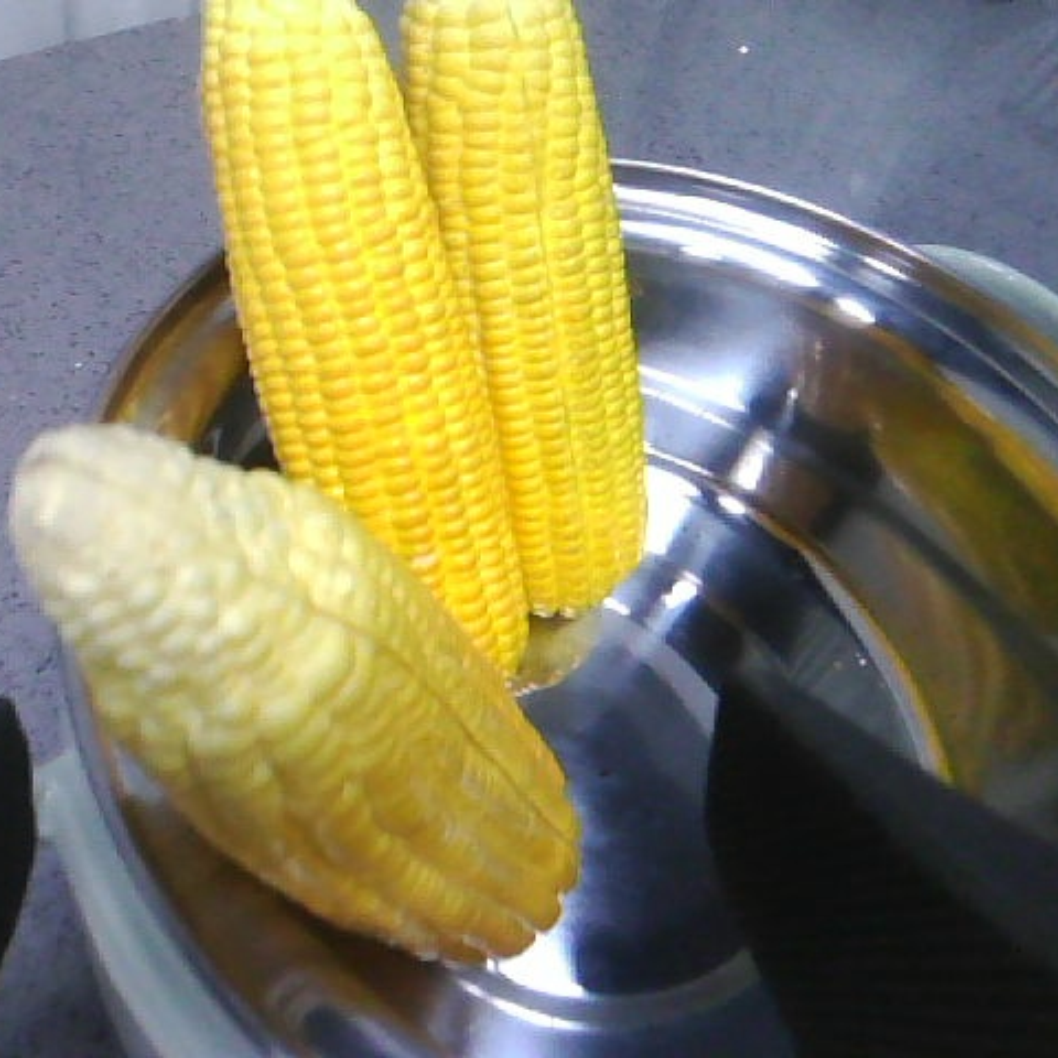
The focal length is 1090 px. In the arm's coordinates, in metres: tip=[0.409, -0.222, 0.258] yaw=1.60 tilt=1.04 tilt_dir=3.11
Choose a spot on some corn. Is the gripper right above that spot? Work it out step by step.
Corn: at (311, 706)
Spot straight below the gripper: (323, 893)
Error right in the image: about -0.007 m
Error up in the image: about 0.010 m
Image right, in the arm's axes = (cos(yaw), sin(yaw)) = (cos(1.60), sin(1.60)) = (-0.029, 1.000)
Image up, in the arm's axes = (-sin(yaw), cos(yaw)) = (-1.000, -0.029)
Move = error right * image right + error up * image up = -0.007 * (-0.029, 1.000) + 0.010 * (-1.000, -0.029) = (-0.010, -0.007) m
Goal = tip + move = (0.409, -0.222) + (-0.010, -0.007) = (0.399, -0.229) m
Distance to move = sqrt((-0.010)^2 + (-0.007)^2) = 0.012 m
Lined up (within 0.02 m)? 0.012 < 0.02, so yes
